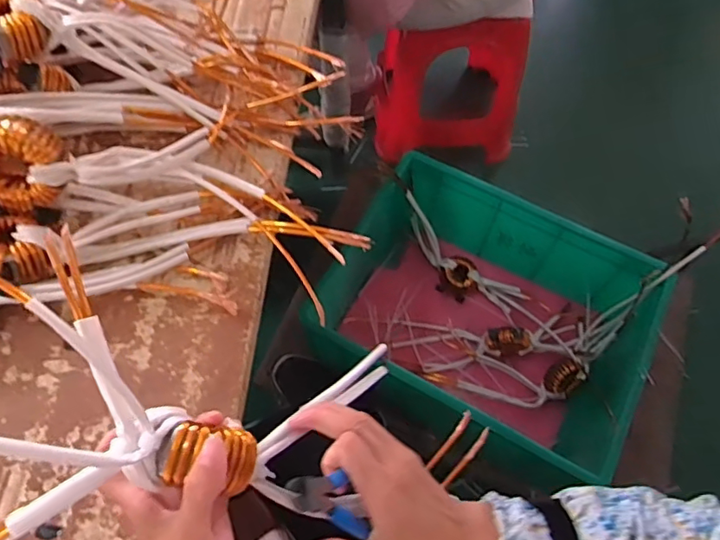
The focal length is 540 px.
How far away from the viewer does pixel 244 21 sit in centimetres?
68.9

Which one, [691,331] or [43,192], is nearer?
[43,192]

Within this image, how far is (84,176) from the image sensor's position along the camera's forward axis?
47.5 cm

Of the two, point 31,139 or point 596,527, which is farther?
point 31,139

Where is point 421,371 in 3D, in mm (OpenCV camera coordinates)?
(118, 193, 1036)

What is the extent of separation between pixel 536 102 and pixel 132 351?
58.46 inches

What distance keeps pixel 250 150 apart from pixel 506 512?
1.412ft

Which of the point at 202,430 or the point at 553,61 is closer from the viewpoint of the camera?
the point at 202,430

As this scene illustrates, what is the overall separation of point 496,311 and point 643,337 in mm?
279

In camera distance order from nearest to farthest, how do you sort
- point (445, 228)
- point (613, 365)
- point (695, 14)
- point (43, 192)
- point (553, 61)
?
point (43, 192) → point (613, 365) → point (445, 228) → point (695, 14) → point (553, 61)

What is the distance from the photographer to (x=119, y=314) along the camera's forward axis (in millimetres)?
506

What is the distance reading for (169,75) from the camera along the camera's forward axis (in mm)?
581

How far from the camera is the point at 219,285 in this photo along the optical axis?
20.31 inches

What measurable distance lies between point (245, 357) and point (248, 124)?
0.267 metres

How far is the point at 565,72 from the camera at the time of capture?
4.965 ft

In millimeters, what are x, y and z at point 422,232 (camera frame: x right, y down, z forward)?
(129, -78, 1123)

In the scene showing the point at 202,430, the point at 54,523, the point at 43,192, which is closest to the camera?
the point at 202,430

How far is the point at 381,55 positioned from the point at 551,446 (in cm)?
105.4

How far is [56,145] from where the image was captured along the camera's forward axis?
464 millimetres

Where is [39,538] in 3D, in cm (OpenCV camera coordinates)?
(-24.8, 20.8, 42.1)

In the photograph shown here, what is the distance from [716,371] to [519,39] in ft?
2.924

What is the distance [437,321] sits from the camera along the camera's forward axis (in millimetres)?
1070

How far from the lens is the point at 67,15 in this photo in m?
0.549
